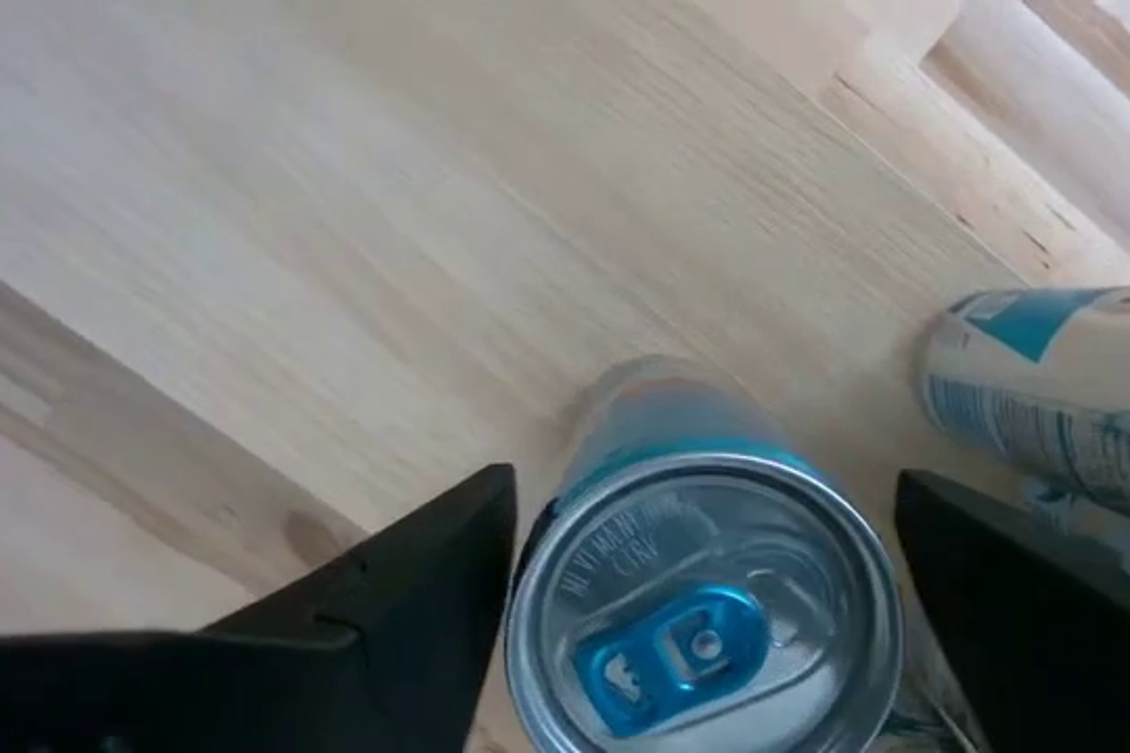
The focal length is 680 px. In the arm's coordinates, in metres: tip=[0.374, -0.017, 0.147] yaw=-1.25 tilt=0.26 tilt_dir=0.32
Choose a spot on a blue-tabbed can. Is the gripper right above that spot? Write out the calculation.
Blue-tabbed can: pixel (697, 607)
Going straight down, the gripper lands at: (725, 490)
Offset right in the picture ≈ -0.006 m
Offset up in the picture ≈ -0.009 m
Picture right, in the arm's axes = (cos(yaw), sin(yaw)) = (cos(-1.25), sin(-1.25)) = (0.315, -0.949)
Picture up, in the arm's axes = (-sin(yaw), cos(yaw)) = (0.949, 0.315)
Move = offset right × picture right + offset up × picture up = -0.006 × (0.315, -0.949) + (-0.009) × (0.949, 0.315) = (-0.010, 0.003) m
Target = tip + move = (0.374, -0.017) + (-0.010, 0.003) = (0.364, -0.014) m
Length of the move = √((-0.010)² + 0.003²) = 0.010 m
Lined up (within 0.02 m)? 0.010 < 0.02, so yes
